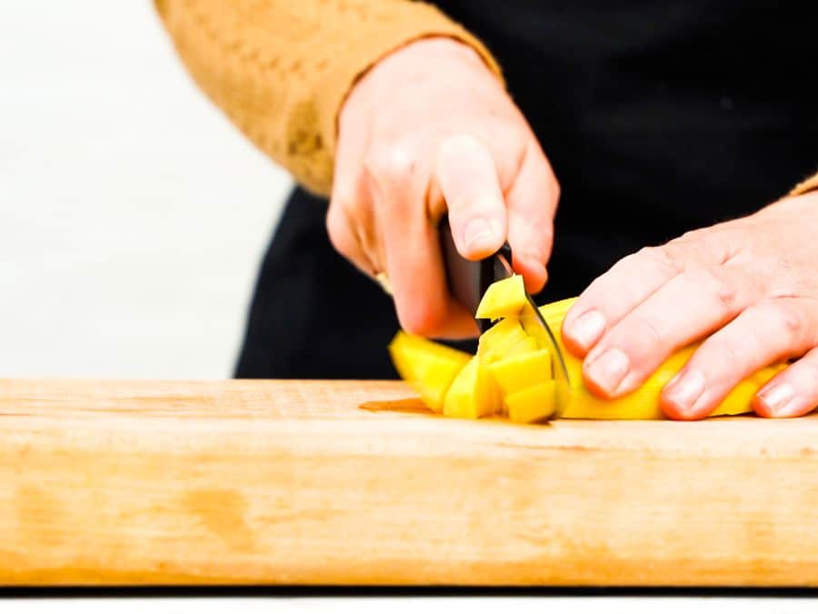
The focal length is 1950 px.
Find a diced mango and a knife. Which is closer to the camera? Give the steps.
Diced mango: pixel (534, 369), depth: about 68.7 cm
Knife: pixel (479, 282), depth: about 76.2 cm
Comparison: 68.7 < 76.2
Closer to the camera: diced mango
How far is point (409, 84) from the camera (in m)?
0.853
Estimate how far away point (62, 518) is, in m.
0.646
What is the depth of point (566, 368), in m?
0.697
